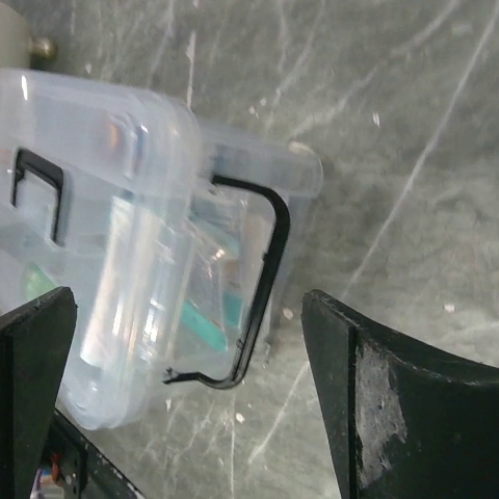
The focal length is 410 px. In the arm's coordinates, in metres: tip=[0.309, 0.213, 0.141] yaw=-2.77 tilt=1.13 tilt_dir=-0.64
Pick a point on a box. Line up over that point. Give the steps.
Box: at (136, 343)
Going straight down, the gripper lands at: (363, 275)
Offset right in the image ≈ -0.039 m
Offset up in the image ≈ -0.026 m
Image right, in the arm's axes = (cos(yaw), sin(yaw)) = (cos(-2.77), sin(-2.77)) = (-0.932, -0.363)
Image up, in the arm's axes = (-sin(yaw), cos(yaw)) = (0.363, -0.932)
Move = offset right · image right + offset up · image up = -0.039 · (-0.932, -0.363) + (-0.026) · (0.363, -0.932) = (0.027, 0.038) m
Goal = tip + move = (0.309, 0.213) + (0.027, 0.038) = (0.336, 0.251) m
Distance to move = √(0.027² + 0.038²) = 0.047 m
Lined up to begin with (within 0.02 m)? 0.047 ≥ 0.02, so no
